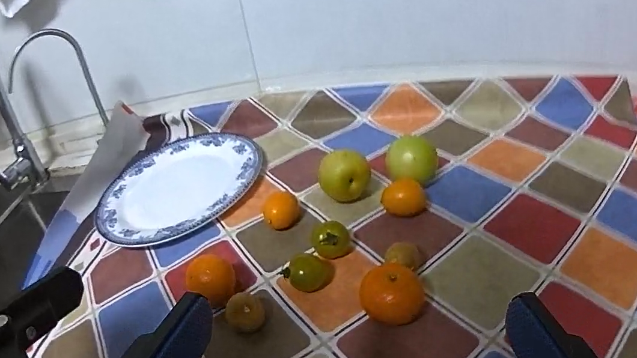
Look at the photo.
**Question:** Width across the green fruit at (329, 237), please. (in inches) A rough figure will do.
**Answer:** around 1 in

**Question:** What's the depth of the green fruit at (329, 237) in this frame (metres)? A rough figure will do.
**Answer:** around 0.28 m

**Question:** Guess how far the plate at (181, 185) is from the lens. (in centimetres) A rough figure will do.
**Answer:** around 41 cm

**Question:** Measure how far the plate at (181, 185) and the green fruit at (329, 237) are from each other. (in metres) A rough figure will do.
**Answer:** around 0.23 m

